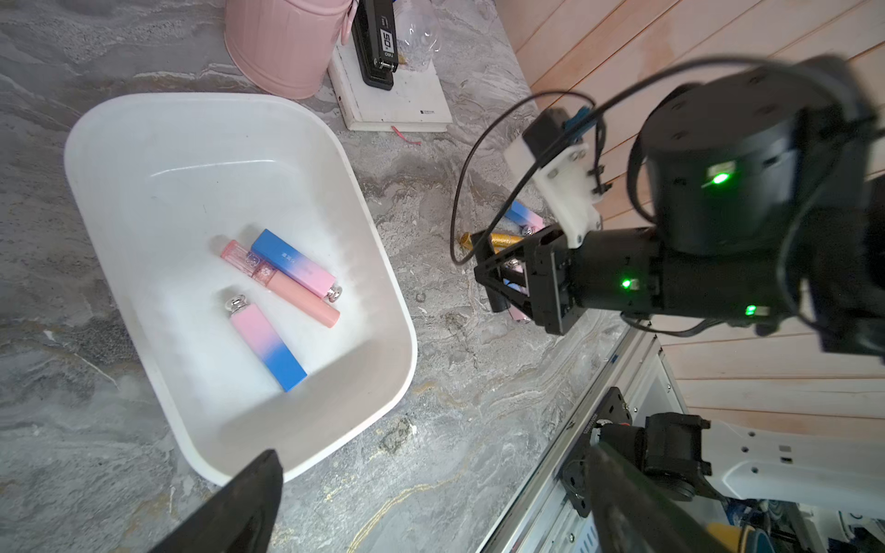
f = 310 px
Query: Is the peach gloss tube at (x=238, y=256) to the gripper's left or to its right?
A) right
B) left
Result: B
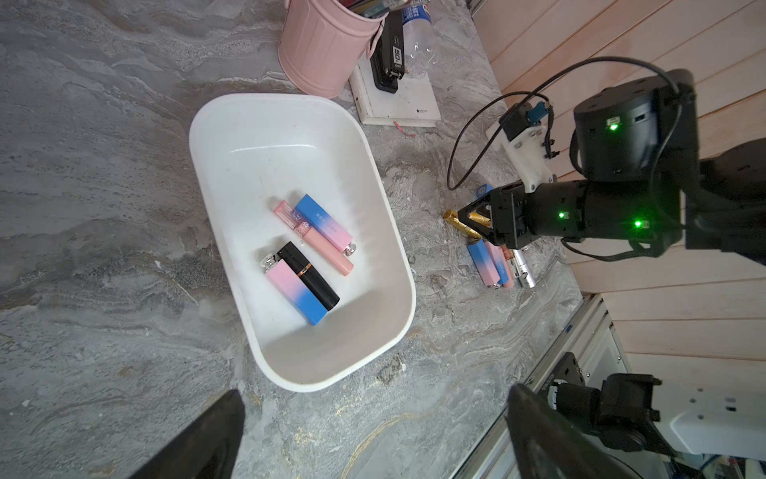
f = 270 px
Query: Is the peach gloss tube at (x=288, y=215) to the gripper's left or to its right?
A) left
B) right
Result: A
